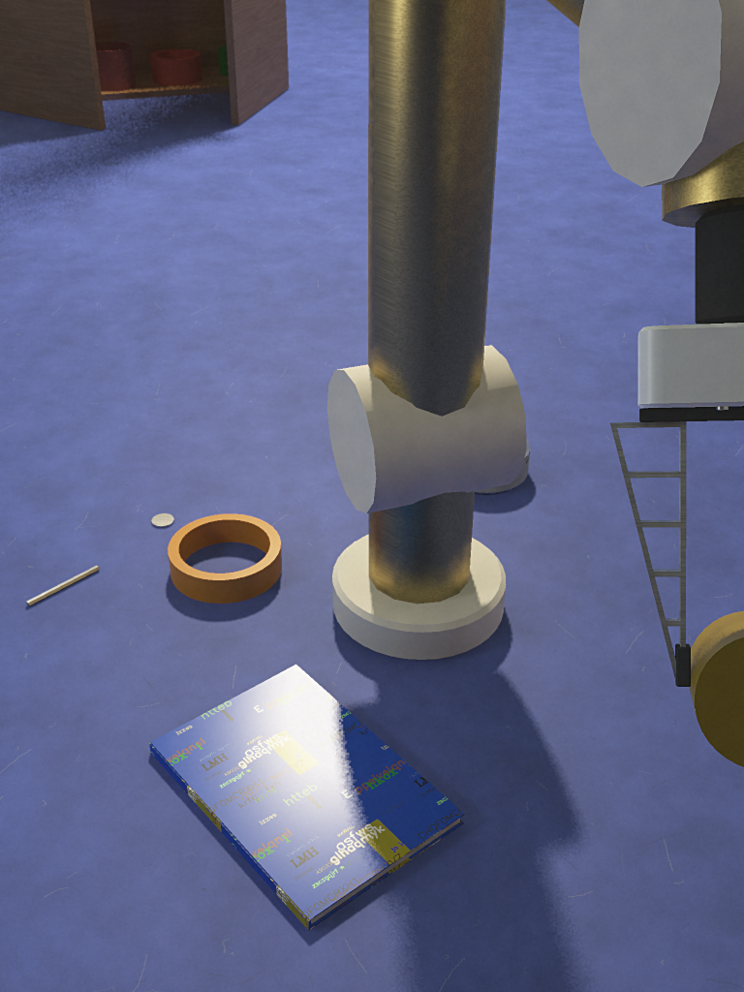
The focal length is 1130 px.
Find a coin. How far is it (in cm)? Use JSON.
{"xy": [163, 520], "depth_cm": 101.1}
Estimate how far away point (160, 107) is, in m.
2.163
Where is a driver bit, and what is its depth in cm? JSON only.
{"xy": [62, 586], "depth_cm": 93.0}
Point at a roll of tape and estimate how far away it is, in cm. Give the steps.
Pixel: (229, 581)
Edge pixels: (170, 564), (281, 553)
Apparent size = √((281 − 170)² + (564 − 553)²) = 112 px
True size ≈ 9.1 cm
Depth = focal length × true size / apparent size = 1130 × 9.1 / 112 = 91.8 cm
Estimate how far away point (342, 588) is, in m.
0.878
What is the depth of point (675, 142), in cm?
44.7
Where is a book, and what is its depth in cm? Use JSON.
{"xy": [305, 792], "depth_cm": 74.0}
